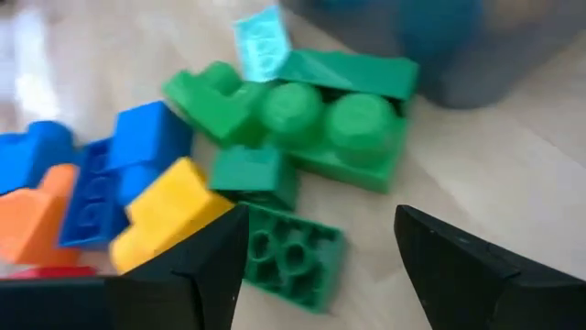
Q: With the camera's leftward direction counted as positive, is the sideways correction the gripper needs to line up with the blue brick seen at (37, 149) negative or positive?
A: Positive.
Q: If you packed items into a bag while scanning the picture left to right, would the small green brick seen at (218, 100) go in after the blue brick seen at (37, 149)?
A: Yes.
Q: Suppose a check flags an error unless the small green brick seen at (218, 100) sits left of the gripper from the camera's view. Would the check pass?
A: Yes.
